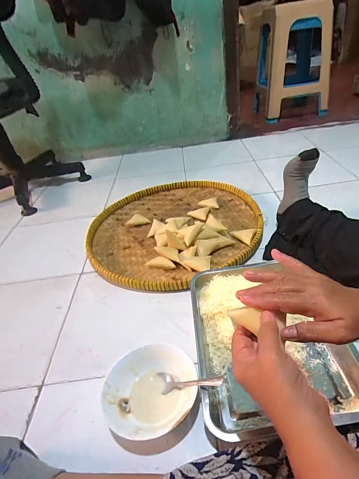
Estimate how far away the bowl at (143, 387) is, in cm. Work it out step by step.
Edge pixels: (149, 345), (149, 440)
True span across the line of sight ≈ 15.3 cm
Span in pixels = 440 - 345 = 95 px
Focal length ≈ 270 px
Distance from the camera = focal length * true span / span in pixels = 270 * 15.3 / 95 = 43.5 cm
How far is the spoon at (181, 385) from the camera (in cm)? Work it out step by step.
Edge pixels: (159, 378), (224, 378)
True span across the line of sight ≈ 10.2 cm
Span in pixels = 224 - 159 = 65 px
Distance from the camera = focal length * true span / span in pixels = 270 * 10.2 / 65 = 42.4 cm
